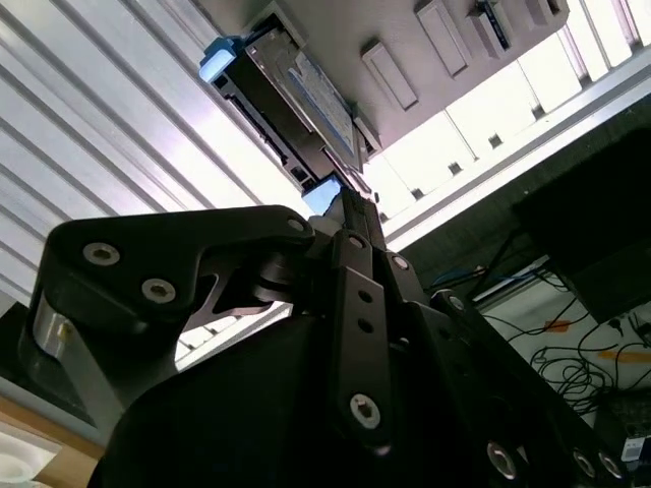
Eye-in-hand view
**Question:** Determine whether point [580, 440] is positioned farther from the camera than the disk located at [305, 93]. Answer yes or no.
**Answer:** No.

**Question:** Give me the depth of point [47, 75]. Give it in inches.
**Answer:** 12.6 inches.

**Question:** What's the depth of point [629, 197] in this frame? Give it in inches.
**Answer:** 42.1 inches.

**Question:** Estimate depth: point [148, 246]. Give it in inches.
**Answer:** 3.3 inches.

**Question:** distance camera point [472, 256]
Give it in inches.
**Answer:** 54.6 inches.

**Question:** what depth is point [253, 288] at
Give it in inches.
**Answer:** 4.5 inches.

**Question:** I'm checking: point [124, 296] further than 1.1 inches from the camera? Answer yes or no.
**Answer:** Yes.

